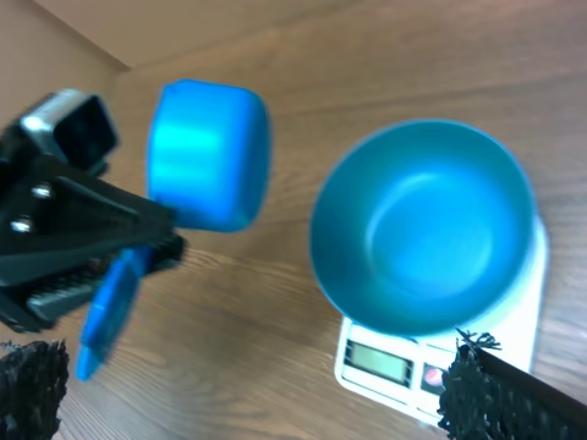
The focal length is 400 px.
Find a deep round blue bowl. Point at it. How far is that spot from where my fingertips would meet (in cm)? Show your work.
Where the fingertips would meet: at (260, 363), depth ≈ 9.5 cm
Deep round blue bowl: at (423, 220), depth ≈ 35.0 cm
Forward = object depth − fingertip depth = 35.0 − 9.5 = 25.5 cm
Right of the fingertips ≈ 14.4 cm
Down from the fingertips ≈ -3.3 cm
Total distance = √(forward² + right² + down²) = √(25.5² + 14.4² + (-3.3)²) = 29.5 cm
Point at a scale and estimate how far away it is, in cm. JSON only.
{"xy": [390, 367], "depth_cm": 35.2}
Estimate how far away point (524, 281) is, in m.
0.304
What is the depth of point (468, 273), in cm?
31.7
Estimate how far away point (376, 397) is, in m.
0.355
